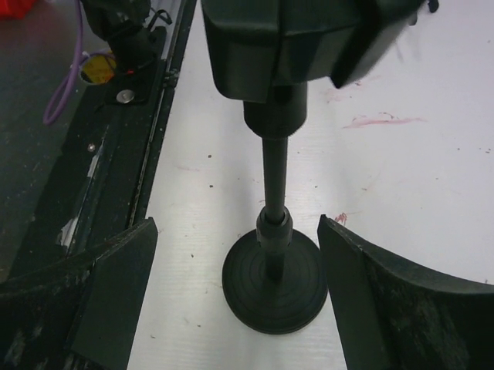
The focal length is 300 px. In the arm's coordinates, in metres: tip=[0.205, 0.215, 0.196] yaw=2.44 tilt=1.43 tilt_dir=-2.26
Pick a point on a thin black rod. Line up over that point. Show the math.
Thin black rod: pixel (275, 149)
Spot straight below the gripper: (253, 299)
Error right in the picture ≈ 0.020 m
Error up in the picture ≈ 0.029 m
Picture right, in the arm's axes = (cos(yaw), sin(yaw)) = (cos(2.44), sin(2.44)) = (-0.764, 0.645)
Picture up, in the arm's axes = (-sin(yaw), cos(yaw)) = (-0.645, -0.764)
Move = error right × picture right + error up × picture up = 0.020 × (-0.764, 0.645) + 0.029 × (-0.645, -0.764) = (-0.034, -0.009) m
New position = tip + move = (0.205, 0.215) + (-0.034, -0.009) = (0.171, 0.206) m
Distance to move = √((-0.034)² + (-0.009)²) = 0.035 m
Lined up already (within 0.02 m)? 0.035 ≥ 0.02, so no
